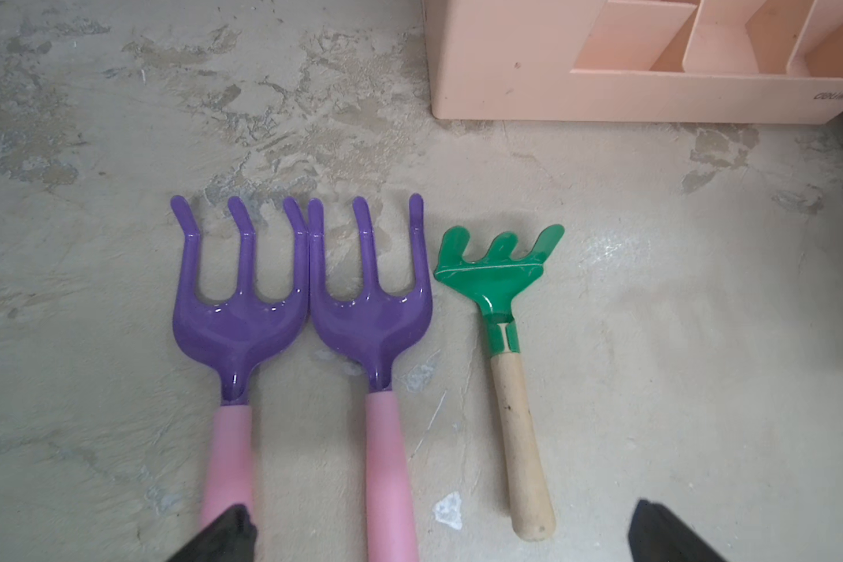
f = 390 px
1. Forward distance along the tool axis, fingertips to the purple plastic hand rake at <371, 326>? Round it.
approx. 13 cm
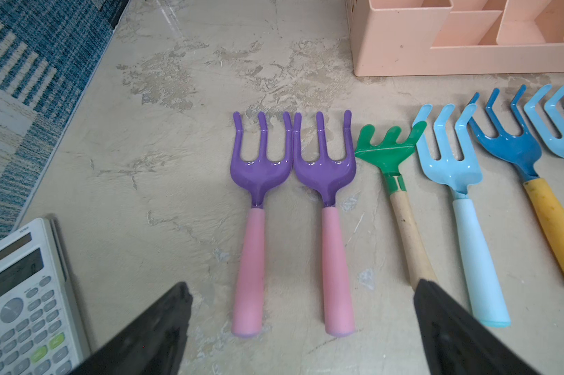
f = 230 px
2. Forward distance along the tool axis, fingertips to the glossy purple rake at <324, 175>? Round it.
approx. 16 cm
